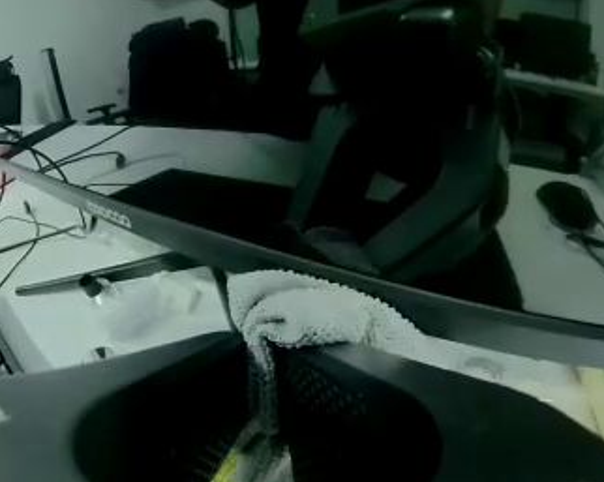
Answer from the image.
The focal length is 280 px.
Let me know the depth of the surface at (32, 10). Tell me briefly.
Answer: Estimated at 1.41 m.
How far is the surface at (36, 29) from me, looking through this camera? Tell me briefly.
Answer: Estimated at 1.53 m.
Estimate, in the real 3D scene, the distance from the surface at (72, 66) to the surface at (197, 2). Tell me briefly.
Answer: Roughly 1.57 m in a straight line.
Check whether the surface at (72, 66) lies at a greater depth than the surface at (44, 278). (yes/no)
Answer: Yes.
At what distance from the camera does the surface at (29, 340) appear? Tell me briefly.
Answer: I'd say 0.18 m.
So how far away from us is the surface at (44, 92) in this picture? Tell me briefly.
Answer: About 1.91 m.
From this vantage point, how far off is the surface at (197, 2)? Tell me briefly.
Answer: 2.22 m.
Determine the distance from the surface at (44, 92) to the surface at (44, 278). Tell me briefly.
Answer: It's about 3.22 m.
